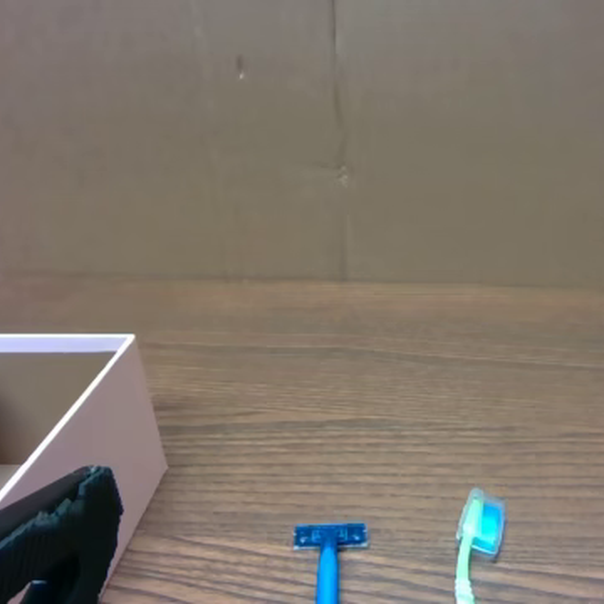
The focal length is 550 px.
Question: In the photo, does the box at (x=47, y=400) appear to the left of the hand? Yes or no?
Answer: Yes.

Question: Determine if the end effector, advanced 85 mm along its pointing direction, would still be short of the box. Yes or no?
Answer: Yes.

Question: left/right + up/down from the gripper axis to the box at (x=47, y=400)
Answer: 203 mm left and 127 mm down.

